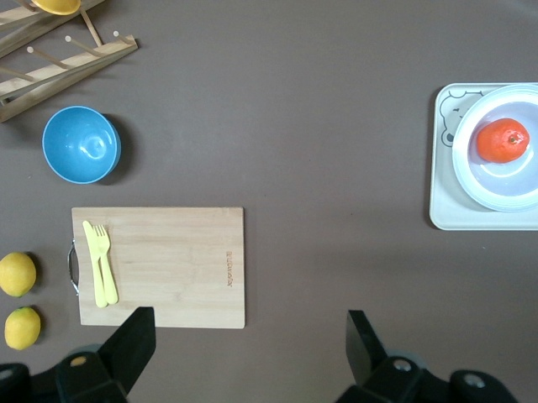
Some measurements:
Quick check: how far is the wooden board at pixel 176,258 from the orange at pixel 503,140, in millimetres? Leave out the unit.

613

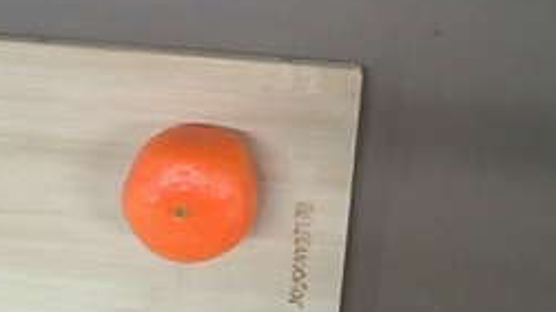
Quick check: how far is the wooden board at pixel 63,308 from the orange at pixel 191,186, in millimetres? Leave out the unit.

152

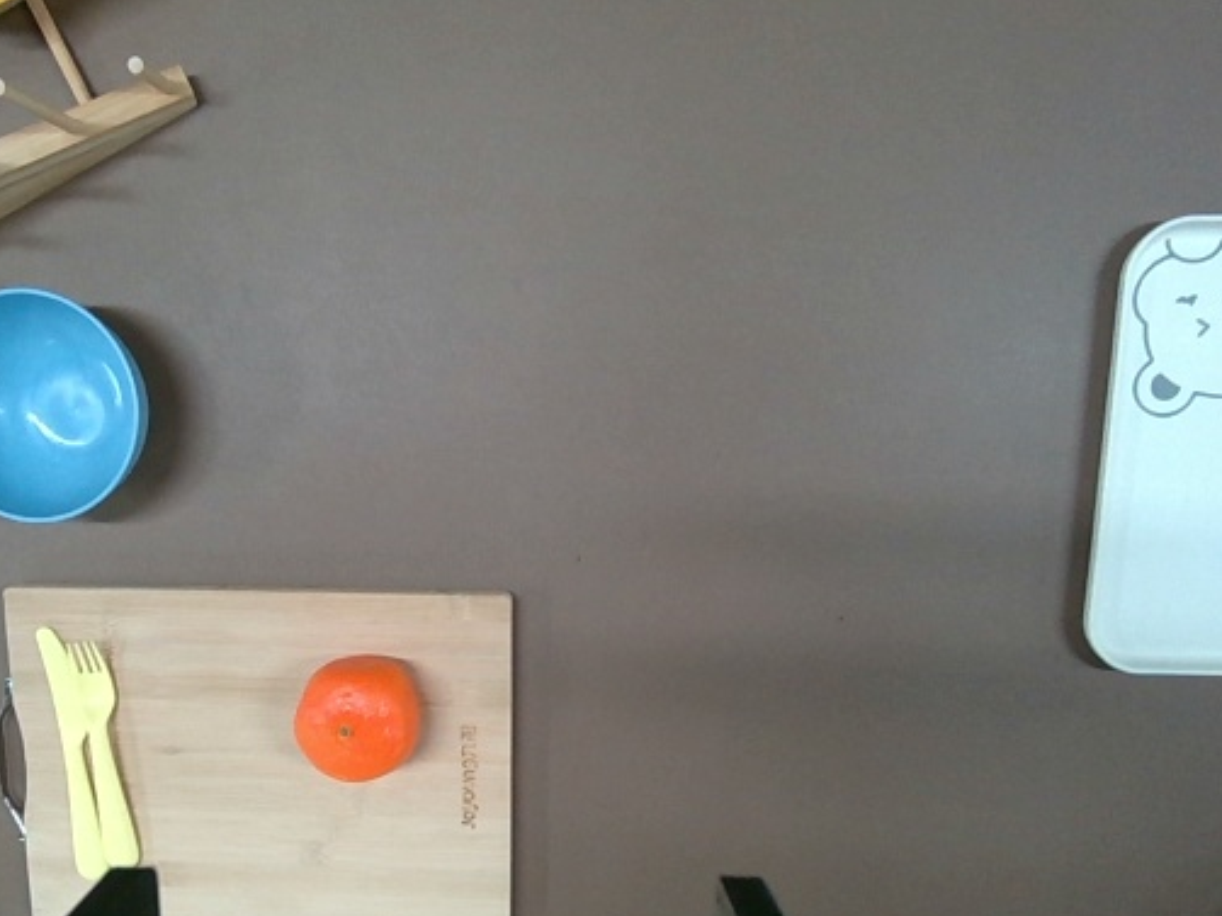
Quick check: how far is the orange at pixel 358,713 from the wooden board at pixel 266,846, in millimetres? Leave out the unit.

148

